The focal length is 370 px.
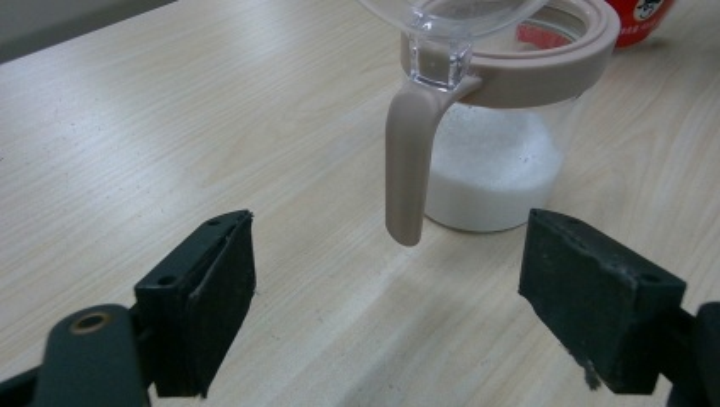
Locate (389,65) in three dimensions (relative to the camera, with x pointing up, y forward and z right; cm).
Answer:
(11.3, 29.9, 2.4)

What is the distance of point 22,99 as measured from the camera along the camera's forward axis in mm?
314

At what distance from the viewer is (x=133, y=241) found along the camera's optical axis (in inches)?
7.90

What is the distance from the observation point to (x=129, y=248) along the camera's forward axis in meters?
0.198

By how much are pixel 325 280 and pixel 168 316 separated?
0.114 metres

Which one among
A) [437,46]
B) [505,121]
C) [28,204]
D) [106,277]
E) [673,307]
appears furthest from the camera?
[28,204]

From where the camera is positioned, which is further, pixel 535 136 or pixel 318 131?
pixel 318 131

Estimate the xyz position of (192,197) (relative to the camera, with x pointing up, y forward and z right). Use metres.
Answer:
(0.004, 0.219, -0.100)

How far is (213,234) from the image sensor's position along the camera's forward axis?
8.2 centimetres

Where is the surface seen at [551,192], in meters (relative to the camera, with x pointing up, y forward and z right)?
(0.006, 0.198, 0.103)

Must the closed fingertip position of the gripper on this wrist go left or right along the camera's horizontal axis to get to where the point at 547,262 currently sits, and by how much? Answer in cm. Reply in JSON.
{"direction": "right", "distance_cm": 3.6}

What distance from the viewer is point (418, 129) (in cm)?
11.9

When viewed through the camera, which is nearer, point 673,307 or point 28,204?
point 673,307

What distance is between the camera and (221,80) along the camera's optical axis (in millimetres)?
305

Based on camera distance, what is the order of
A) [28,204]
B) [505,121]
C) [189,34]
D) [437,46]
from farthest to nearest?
[189,34], [28,204], [505,121], [437,46]

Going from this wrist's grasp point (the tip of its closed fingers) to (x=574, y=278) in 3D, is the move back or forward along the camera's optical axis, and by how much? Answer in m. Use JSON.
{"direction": "back", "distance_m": 0.034}

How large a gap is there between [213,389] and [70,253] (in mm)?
121

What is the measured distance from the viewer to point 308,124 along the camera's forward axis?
25.6cm

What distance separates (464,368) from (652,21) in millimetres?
287

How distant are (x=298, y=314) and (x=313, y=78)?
199 millimetres

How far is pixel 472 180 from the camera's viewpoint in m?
0.162

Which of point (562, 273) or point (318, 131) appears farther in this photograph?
point (318, 131)

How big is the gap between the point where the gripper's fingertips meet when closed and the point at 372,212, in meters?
0.087

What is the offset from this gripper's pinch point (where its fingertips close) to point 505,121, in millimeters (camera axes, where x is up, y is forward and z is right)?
(38, 23, 44)

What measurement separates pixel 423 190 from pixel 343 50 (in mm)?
231

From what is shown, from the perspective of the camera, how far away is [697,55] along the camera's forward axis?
0.888ft

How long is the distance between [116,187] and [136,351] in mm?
212
